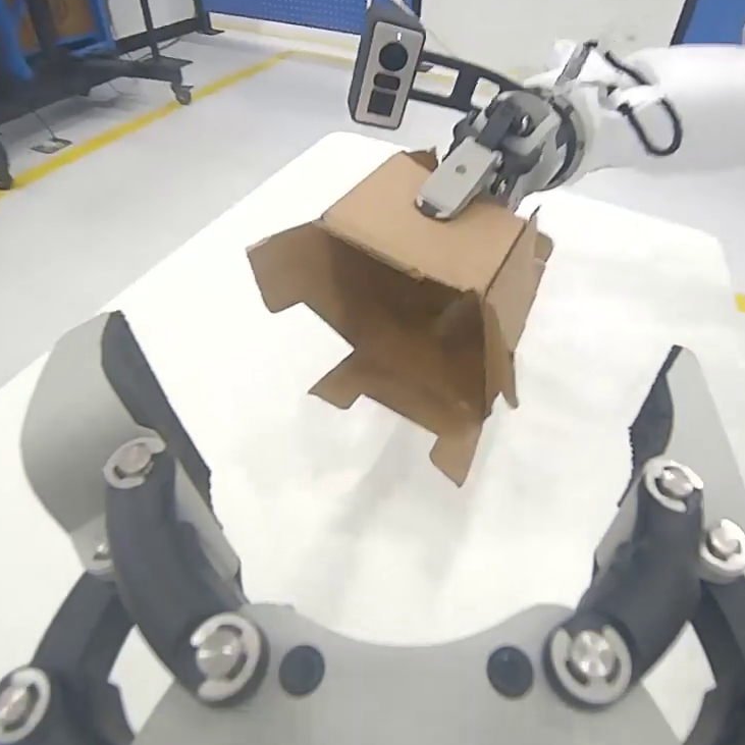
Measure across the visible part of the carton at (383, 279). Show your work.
Real size ≈ 11.1 cm
Opposite edges: (298, 226), (513, 361)
Size in pixels = √((513 - 298)² + (361 - 226)²) = 254 px
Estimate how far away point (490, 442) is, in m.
0.383
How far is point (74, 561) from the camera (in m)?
0.283
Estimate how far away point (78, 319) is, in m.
1.228
